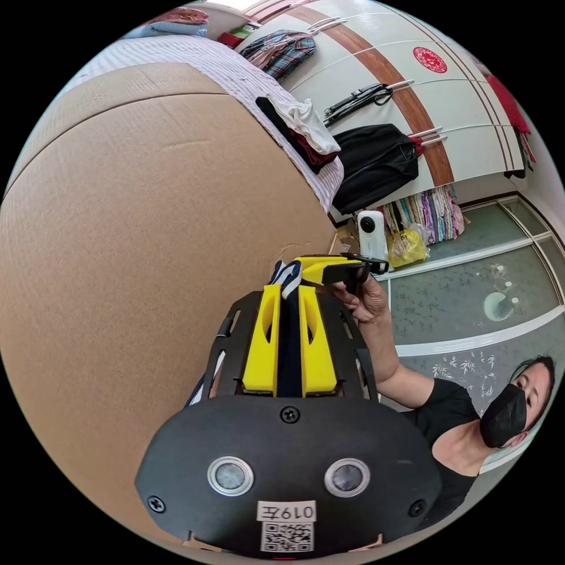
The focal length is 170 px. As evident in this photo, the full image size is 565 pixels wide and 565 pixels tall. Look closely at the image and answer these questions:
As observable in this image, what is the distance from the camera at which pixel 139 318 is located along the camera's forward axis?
13.6 centimetres

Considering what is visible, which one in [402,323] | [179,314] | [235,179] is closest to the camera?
[179,314]

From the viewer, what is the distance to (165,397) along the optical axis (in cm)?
13.3

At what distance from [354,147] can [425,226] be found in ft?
4.481

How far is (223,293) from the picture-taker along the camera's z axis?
0.726ft

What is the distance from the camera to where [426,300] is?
4.717 feet

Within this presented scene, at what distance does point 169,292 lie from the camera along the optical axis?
0.547 ft

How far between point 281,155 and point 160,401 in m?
0.592

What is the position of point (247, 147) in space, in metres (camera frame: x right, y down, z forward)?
(-0.091, -0.326, 0.303)

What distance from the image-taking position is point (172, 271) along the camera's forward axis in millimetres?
173

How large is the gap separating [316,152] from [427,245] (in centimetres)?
228.7

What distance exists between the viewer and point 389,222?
6.297ft

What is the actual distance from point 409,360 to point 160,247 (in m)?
1.810

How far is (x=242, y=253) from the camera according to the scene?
25.5cm

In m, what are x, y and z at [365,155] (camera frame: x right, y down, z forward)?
(0.800, -1.303, 1.236)

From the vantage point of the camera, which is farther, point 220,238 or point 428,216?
point 428,216

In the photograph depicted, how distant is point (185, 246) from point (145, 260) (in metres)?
0.055

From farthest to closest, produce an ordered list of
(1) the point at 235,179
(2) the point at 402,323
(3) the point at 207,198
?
(2) the point at 402,323 → (1) the point at 235,179 → (3) the point at 207,198

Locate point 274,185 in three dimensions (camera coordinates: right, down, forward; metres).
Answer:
(-0.027, -0.234, 0.346)

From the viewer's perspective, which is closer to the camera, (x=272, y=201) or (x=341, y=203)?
(x=272, y=201)

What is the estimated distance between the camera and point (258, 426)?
4.5 cm

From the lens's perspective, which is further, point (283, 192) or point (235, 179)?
point (283, 192)

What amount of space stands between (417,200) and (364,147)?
94.8cm
